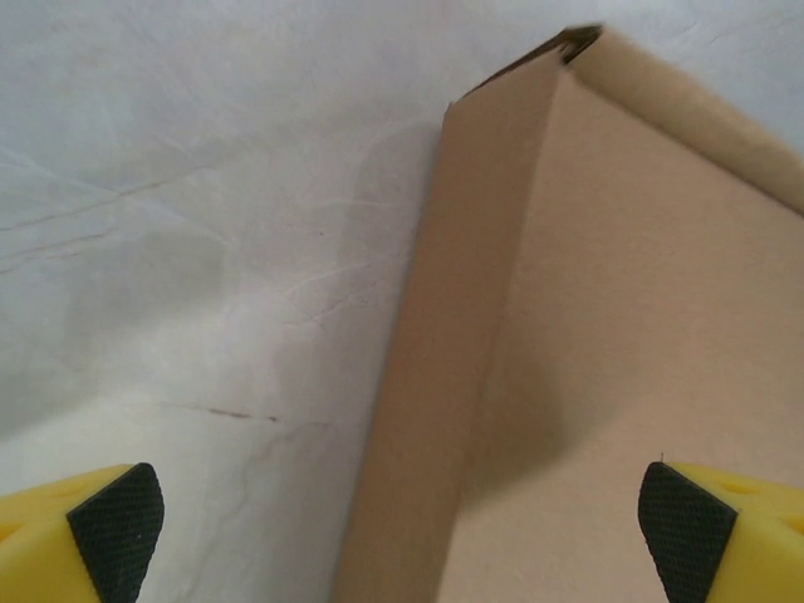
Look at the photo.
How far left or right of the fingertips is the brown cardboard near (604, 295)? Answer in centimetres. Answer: Right 4.3 cm
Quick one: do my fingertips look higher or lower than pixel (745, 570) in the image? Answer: Higher
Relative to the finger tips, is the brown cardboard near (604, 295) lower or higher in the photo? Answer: Higher
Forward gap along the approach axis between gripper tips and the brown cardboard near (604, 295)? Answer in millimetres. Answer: 24 mm
